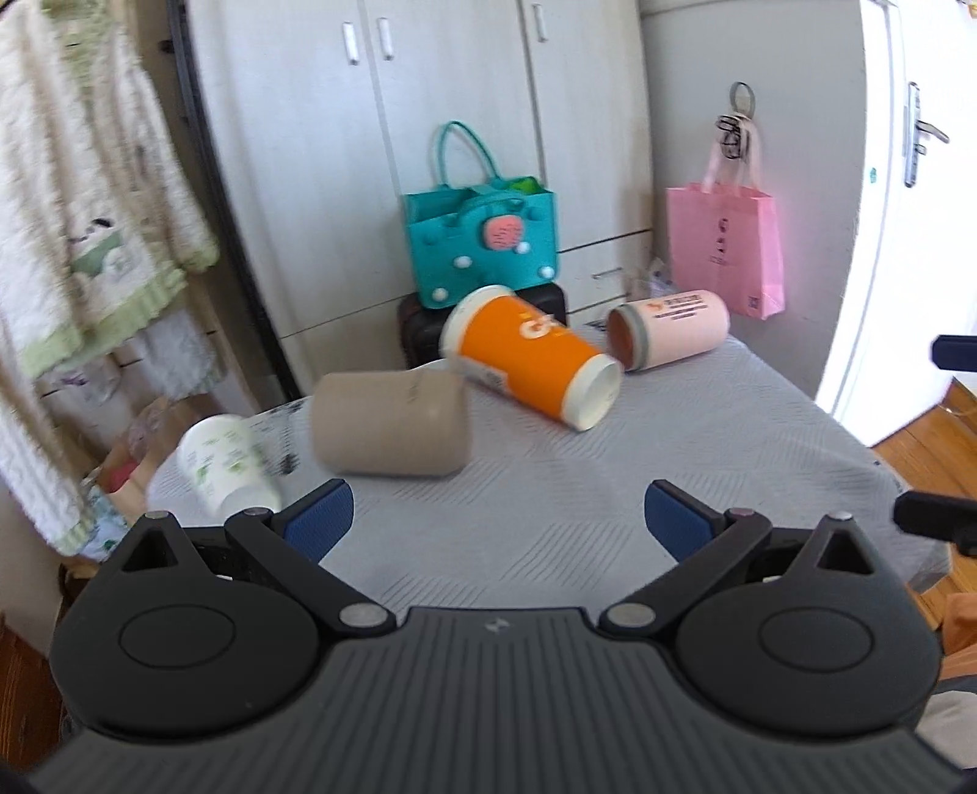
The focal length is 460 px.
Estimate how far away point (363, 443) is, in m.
0.307
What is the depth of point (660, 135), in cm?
107.5
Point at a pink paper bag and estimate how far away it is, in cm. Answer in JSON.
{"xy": [724, 235], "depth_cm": 88.8}
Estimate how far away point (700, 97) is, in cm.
87.2
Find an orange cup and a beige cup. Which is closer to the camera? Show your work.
Orange cup: pixel (496, 337), depth ≈ 37.1 cm
Beige cup: pixel (374, 422), depth ≈ 30.4 cm
Comparison: 30.4 < 37.1
Answer: beige cup
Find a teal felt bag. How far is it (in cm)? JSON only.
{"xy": [493, 233], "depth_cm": 82.1}
